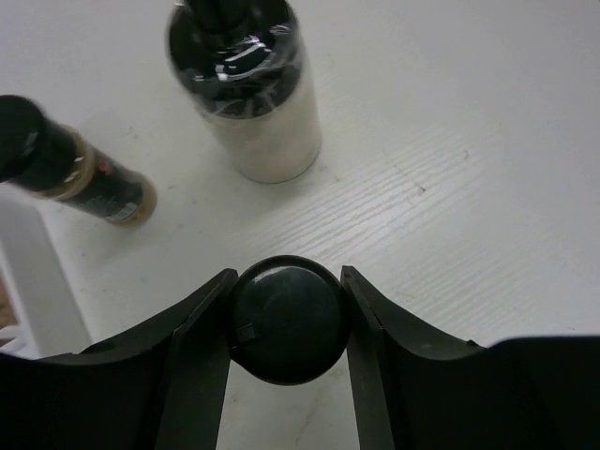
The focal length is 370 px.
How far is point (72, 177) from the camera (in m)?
0.183
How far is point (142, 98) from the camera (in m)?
0.279
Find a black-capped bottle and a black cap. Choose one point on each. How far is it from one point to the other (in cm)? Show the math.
Black-capped bottle: at (236, 51), depth ≈ 14.5 cm
Black cap: at (38, 152), depth ≈ 16.0 cm
Gap in the image plane ≈ 9.7 cm
Depth gap = 16.0 - 14.5 = 1.5 cm
Total distance = √(gap in the image plane² + depth gap²) = √(9.7² + 1.5²) = 9.8 cm
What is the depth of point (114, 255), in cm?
25.3
